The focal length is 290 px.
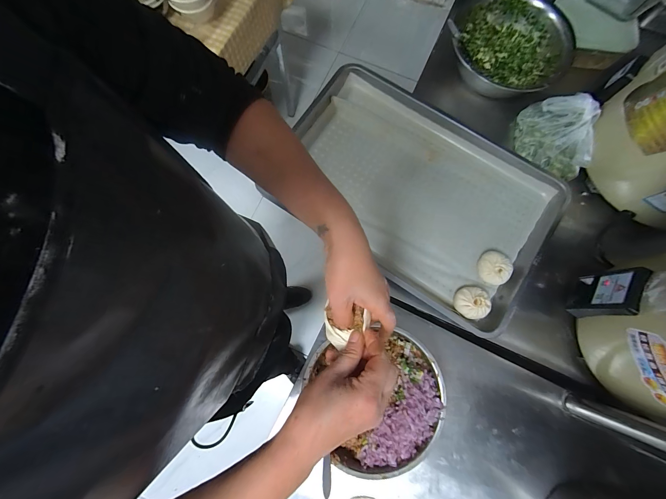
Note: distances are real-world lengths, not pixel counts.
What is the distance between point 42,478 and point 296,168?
28.7 cm

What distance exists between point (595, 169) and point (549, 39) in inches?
13.24

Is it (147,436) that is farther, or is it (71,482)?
(147,436)

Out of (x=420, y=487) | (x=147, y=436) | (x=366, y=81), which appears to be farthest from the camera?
(x=366, y=81)

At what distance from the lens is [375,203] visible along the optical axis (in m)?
0.648

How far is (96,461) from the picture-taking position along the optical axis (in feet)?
0.611

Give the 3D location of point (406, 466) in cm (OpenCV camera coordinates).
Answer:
(12.1, 35.6, 47.4)

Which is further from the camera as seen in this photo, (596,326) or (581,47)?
(581,47)

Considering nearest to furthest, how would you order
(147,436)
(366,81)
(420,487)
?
(147,436), (420,487), (366,81)

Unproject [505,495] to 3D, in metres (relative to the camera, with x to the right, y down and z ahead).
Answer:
(0.325, 0.463, 0.543)

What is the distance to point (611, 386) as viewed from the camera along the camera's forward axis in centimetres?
53.4

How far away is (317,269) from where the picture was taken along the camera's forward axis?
1.344m

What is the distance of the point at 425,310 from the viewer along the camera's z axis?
0.606 meters

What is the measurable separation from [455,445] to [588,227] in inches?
23.70

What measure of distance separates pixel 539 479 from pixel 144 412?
709 millimetres

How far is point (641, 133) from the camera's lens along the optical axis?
527mm

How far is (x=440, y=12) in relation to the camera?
175.4cm

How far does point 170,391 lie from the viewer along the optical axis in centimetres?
22.6

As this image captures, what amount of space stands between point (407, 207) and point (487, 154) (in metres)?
0.232

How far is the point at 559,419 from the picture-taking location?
0.574 m

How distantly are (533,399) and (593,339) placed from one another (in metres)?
0.163

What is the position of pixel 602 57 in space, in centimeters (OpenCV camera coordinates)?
(66.0, -47.0, 70.8)
